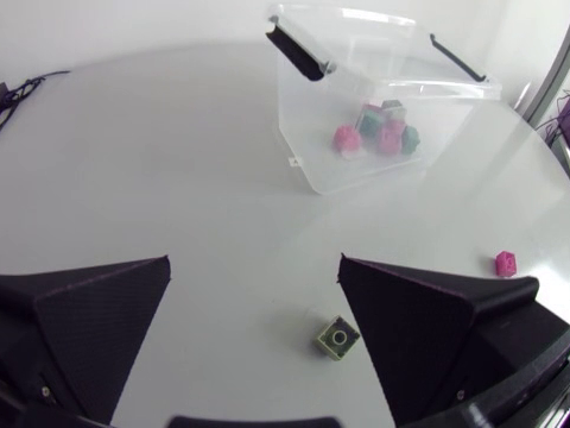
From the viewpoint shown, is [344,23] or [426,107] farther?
[344,23]

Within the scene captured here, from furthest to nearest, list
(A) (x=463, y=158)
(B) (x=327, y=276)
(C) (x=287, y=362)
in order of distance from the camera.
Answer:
(A) (x=463, y=158), (B) (x=327, y=276), (C) (x=287, y=362)

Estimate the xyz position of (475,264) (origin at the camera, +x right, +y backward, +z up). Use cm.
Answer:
(27.5, -31.1, -7.7)

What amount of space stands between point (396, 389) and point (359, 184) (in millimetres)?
302

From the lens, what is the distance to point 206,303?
0.25 meters

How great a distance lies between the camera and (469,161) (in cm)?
42.5

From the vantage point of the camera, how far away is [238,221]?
0.30m

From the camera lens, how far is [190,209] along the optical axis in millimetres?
296

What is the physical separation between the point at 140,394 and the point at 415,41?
0.58m

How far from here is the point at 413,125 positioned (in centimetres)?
26.1

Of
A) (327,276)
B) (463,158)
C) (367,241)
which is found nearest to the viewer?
(327,276)

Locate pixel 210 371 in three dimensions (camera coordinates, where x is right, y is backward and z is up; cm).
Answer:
(-6.4, -21.3, -14.8)

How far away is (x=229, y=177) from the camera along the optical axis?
0.33 metres

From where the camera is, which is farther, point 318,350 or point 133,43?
point 133,43

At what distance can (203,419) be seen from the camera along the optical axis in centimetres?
18.7

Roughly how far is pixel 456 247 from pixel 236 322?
0.30m

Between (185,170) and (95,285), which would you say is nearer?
(95,285)

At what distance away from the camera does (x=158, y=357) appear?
0.690ft

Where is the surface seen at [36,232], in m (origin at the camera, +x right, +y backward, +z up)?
(-0.322, -0.240, -0.033)

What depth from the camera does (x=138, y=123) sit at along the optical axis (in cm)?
35.8

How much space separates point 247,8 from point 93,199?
49.8 cm

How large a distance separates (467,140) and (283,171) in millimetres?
419

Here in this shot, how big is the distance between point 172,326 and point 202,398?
0.255 feet
